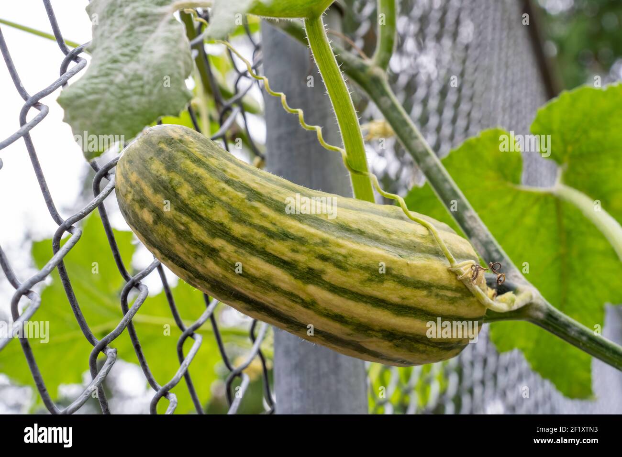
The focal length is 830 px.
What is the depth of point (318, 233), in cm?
44.3
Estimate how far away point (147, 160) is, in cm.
44.6
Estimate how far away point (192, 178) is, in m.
0.442
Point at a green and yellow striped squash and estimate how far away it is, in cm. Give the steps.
Position in the image: (294, 252)
Edge pixels: (116, 172), (479, 326)
Span in pixels = √((479 − 116)² + (326 − 172)²) = 394 px
Actual span ≈ 21.0 cm
Depth = focal length × actual span / span in pixels = 830 × 21.0 / 394 = 44.2 cm
